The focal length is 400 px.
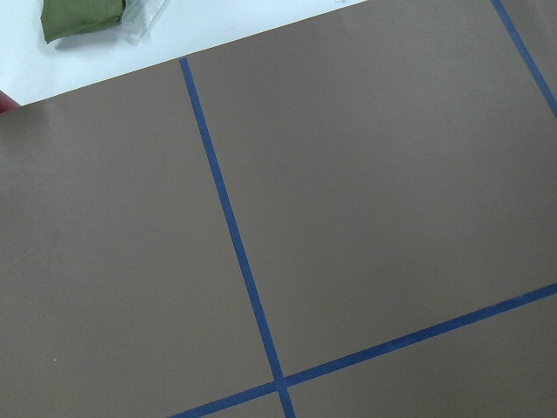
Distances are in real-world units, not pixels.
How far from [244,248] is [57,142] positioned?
26.1 centimetres

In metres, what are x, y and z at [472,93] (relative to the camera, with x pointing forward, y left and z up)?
(0.482, -0.230, 0.140)

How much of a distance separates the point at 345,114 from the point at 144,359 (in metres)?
0.352

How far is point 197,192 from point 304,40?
0.233 metres

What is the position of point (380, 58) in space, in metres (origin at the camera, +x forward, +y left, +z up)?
(0.497, -0.125, 0.187)

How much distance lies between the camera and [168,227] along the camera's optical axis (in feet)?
1.489

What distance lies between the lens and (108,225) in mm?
457

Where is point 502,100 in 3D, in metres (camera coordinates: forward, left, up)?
(0.479, -0.265, 0.131)

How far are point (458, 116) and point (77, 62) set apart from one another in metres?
0.549

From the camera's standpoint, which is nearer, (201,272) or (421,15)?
(201,272)

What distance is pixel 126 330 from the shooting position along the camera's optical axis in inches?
16.86

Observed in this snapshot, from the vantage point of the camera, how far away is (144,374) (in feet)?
1.369

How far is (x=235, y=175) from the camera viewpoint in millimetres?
466

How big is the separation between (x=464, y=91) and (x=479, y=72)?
0.032 metres

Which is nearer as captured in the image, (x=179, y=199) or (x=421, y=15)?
(x=179, y=199)

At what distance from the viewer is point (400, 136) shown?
1.548 feet

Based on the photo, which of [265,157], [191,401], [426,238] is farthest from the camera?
[265,157]

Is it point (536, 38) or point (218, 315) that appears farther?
point (536, 38)

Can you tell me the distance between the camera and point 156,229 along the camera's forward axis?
0.454 meters

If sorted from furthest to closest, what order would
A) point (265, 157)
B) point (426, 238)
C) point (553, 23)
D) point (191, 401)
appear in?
point (553, 23) > point (265, 157) > point (426, 238) > point (191, 401)

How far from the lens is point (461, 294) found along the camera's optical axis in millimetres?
425

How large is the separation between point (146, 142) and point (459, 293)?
388 millimetres

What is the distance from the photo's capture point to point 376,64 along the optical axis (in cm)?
49.5
